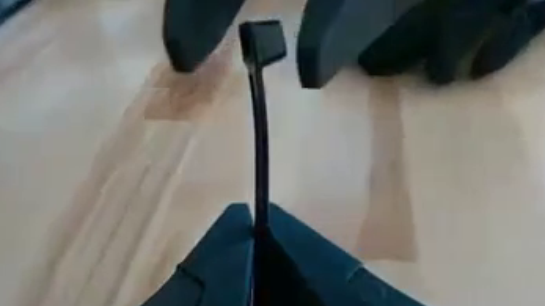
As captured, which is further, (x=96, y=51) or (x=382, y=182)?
(x=96, y=51)

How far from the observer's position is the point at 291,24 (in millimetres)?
332

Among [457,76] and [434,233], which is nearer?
[434,233]

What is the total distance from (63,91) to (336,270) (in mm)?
255

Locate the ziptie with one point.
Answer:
[256,131]

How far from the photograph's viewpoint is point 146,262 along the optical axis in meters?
0.181

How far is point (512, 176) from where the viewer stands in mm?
205

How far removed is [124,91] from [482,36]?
0.616 ft

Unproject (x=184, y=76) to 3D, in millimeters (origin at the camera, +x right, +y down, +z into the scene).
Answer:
(-51, -44, 290)

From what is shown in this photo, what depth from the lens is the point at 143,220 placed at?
0.198 meters

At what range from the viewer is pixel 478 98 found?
0.818ft

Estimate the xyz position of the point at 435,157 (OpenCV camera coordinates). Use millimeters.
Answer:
(66, 2, 217)

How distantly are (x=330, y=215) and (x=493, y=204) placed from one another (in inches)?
2.31

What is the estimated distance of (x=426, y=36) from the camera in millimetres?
263

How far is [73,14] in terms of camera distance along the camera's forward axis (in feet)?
1.259

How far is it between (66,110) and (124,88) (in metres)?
0.034

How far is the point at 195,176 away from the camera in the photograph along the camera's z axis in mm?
217

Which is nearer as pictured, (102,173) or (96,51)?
(102,173)
